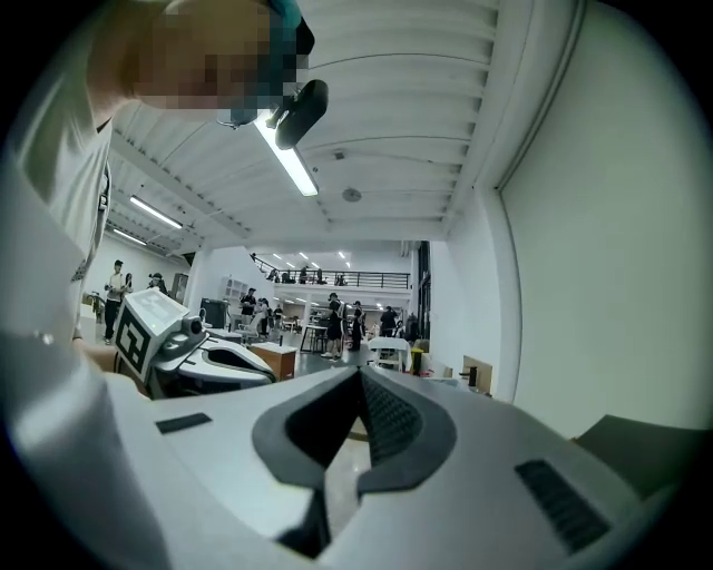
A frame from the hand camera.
### Let me know the depth of the spot at pixel <432, 323>.
Close to 3.30 m.

### Let me know the depth of the spot at pixel <478, 320>.
Close to 1.42 m.

### Let me know the depth of the spot at pixel <494, 204>.
Close to 1.26 m.

### Let me know the depth of the spot at pixel <495, 323>.
Close to 1.12 m.

### Let me know the depth of the spot at pixel <379, 161>.
Close to 1.57 m.

